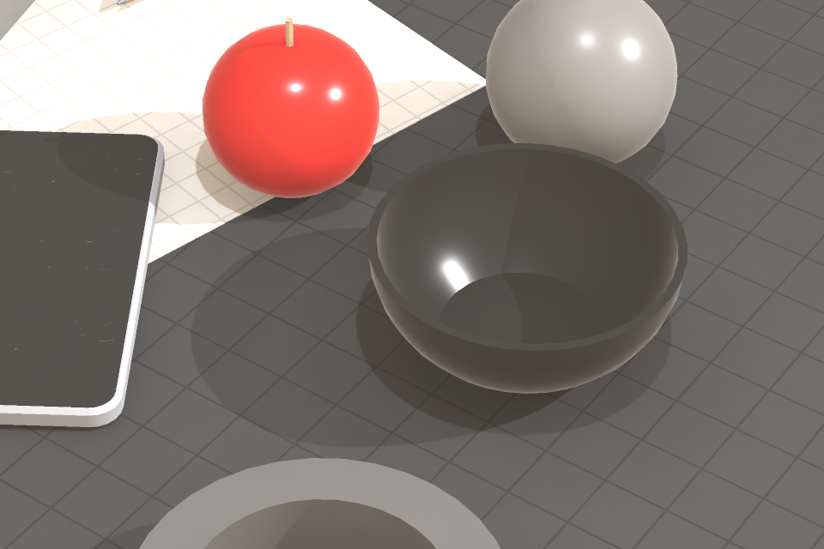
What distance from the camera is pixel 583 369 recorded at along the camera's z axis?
2.424ft

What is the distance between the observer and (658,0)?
36.97 inches

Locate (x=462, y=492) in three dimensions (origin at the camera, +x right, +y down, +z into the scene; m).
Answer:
(0.015, 0.067, 0.739)

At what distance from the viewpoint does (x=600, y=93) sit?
0.814 metres

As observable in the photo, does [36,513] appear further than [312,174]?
No

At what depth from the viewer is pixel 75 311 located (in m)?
0.785

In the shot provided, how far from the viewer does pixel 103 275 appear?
2.621 ft

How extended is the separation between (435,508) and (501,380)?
2.26 inches

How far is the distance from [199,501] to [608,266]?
0.174 meters

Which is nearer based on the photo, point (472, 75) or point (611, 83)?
point (611, 83)

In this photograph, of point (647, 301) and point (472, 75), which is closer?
point (647, 301)

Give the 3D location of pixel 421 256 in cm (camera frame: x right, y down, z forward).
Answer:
(0.3, -0.6, 79.7)

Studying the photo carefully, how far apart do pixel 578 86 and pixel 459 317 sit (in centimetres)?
8.9

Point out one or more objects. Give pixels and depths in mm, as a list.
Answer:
- ball [582,75]: 812 mm

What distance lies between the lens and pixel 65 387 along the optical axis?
2.490 ft

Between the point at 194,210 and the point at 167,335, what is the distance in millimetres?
64

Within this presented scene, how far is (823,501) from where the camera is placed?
0.739 meters

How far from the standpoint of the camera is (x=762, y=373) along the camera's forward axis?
0.781 metres
